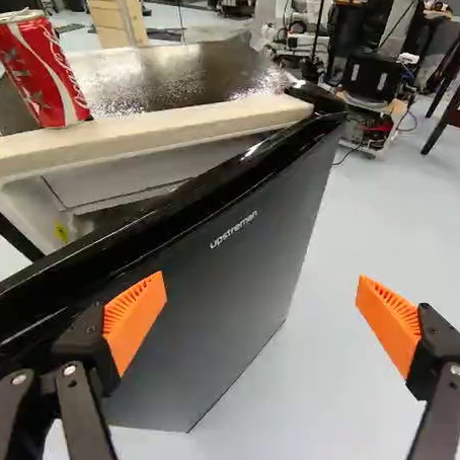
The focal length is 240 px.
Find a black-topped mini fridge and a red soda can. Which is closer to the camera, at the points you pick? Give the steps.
Black-topped mini fridge: pixel (177, 75), depth ≈ 41.0 cm
Red soda can: pixel (37, 71), depth ≈ 23.4 cm
Depths: 23.4 < 41.0
Answer: red soda can
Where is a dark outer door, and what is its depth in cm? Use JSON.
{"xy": [243, 246], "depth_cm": 32.9}
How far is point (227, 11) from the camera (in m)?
4.883
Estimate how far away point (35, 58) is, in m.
0.227
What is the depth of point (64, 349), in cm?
10.6
